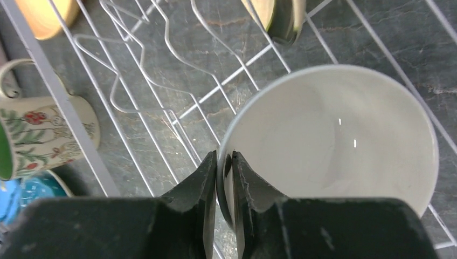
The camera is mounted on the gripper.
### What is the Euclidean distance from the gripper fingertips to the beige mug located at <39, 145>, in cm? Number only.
27.0

